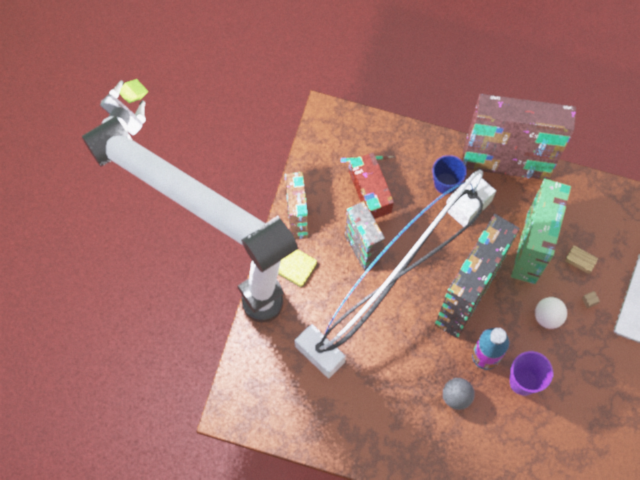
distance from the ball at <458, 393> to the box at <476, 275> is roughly 0.3m
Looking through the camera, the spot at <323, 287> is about 2.6m away.
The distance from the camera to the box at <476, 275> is 2.3m.
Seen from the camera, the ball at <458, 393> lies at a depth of 2.5m.
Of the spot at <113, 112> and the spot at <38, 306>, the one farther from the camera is the spot at <38, 306>.
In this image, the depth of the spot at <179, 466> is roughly 3.3m.
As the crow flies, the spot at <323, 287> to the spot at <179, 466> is 0.9m.
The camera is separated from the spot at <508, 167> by 2.7m.
